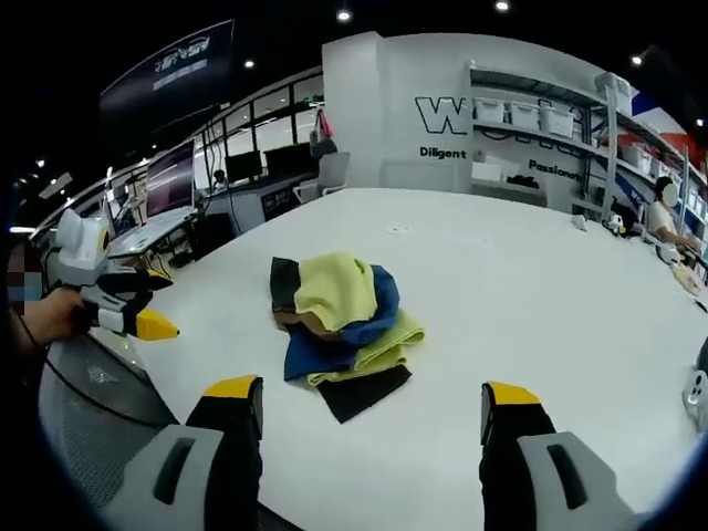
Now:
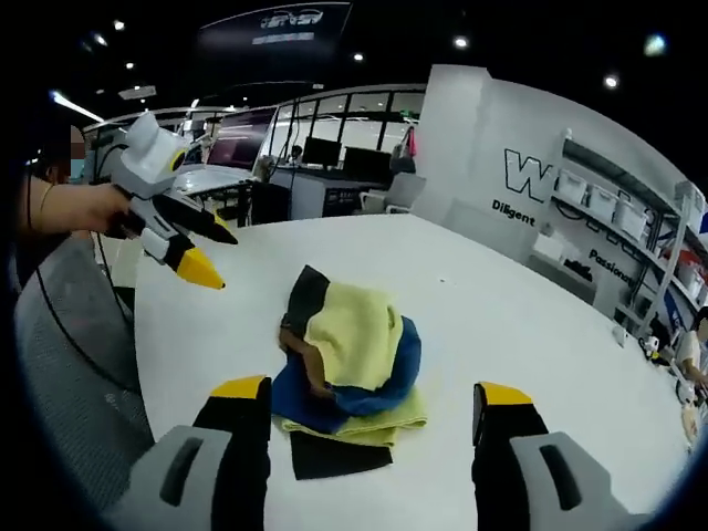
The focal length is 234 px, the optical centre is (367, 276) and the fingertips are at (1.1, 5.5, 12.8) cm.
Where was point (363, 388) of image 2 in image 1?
[359, 321]
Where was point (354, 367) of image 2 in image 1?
[345, 311]
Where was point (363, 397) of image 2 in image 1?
[363, 325]
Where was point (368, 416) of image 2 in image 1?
[373, 342]
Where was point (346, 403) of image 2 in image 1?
[352, 333]
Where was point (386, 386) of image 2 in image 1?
[377, 314]
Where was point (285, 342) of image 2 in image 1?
[282, 322]
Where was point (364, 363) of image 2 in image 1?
[352, 304]
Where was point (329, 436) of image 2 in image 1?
[350, 375]
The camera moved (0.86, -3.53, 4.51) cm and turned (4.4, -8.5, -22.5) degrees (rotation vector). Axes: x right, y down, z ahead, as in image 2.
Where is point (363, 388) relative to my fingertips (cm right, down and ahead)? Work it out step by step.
In image 1: (359, 321)
Lens distortion: too large to triangulate
Estimated depth ≈ 19.1 cm
Right of the camera ≈ -0.4 cm
Down from the camera ≈ 10.0 cm
From the fingertips = (right, down, depth) - fingertips = (-0.4, 10.0, 19.1) - (1.1, 5.5, 12.8) = (-1.5, 4.5, 6.3) cm
Between the fingers? no
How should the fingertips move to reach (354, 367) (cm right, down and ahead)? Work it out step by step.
In image 1: (345, 311)
Lens distortion: too large to triangulate
Estimated depth ≈ 21.5 cm
Right of the camera ≈ -1.3 cm
Down from the camera ≈ 8.9 cm
From the fingertips = (right, down, depth) - fingertips = (-1.3, 8.9, 21.5) - (1.1, 5.5, 12.8) = (-2.4, 3.4, 8.7) cm
Between the fingers? no
